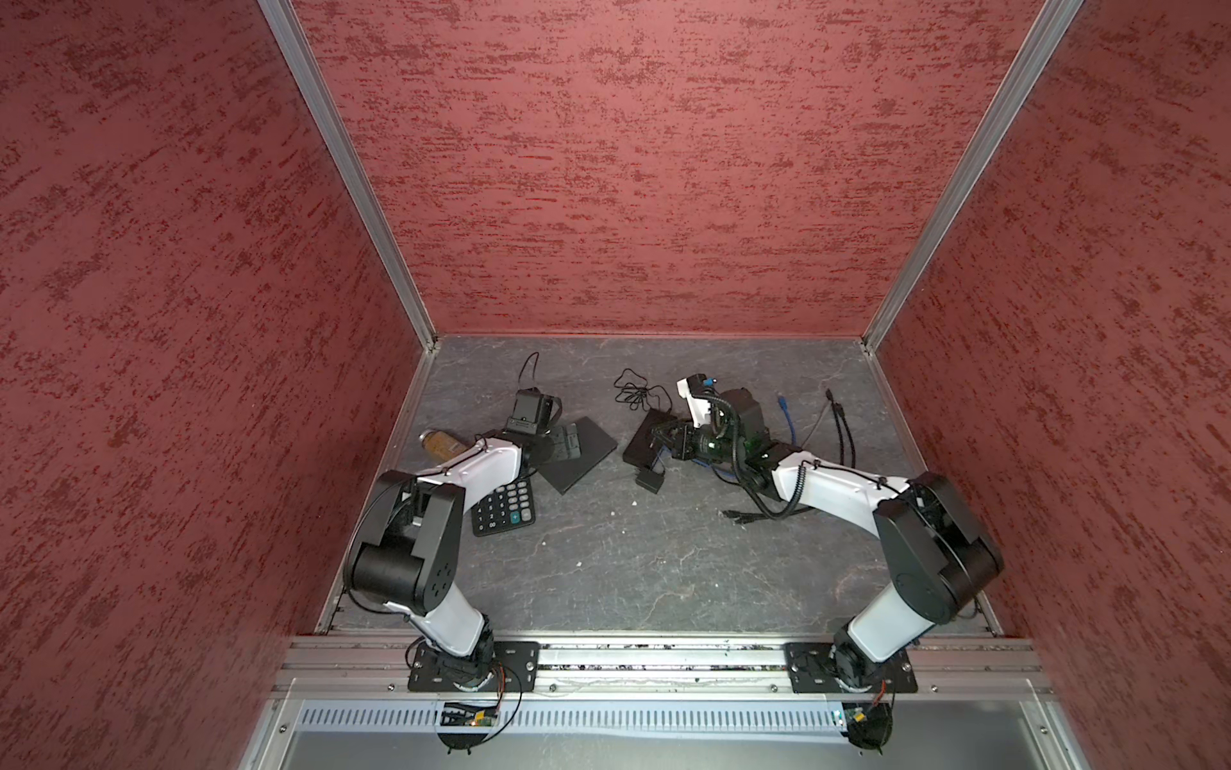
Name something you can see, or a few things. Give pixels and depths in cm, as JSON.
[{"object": "black power adapter with cable", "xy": [632, 386], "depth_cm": 113.1}, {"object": "blue ethernet cable", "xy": [780, 397], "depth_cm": 111.4}, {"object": "aluminium base rail", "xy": [570, 670], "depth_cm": 76.5}]
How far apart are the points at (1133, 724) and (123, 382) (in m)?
1.324
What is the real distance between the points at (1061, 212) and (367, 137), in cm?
120.8
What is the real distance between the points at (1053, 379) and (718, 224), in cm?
64.9
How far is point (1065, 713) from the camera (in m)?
0.724
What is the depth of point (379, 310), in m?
1.051
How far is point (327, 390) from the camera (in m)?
0.864
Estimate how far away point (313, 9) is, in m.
0.731
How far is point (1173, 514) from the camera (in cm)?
57.6
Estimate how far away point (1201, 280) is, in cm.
55.4
